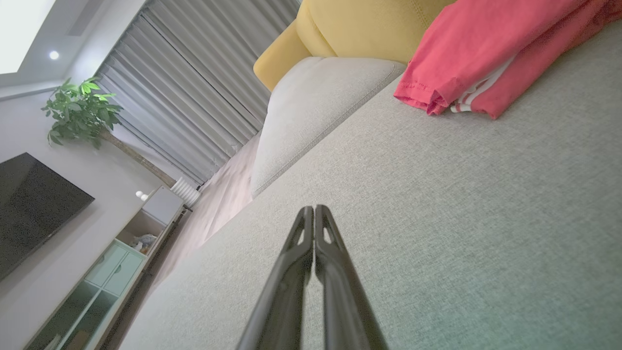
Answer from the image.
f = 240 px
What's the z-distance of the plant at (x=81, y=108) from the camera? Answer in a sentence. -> I'd estimate 2.619 m.
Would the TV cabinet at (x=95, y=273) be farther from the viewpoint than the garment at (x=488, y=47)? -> Yes.
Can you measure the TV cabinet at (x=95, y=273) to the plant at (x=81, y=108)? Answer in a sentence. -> It comes to 1.926 m.
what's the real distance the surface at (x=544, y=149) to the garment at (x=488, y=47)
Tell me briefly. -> Straight line: 0.095 m.
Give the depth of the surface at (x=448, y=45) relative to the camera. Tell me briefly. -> Maybe 0.239 m.
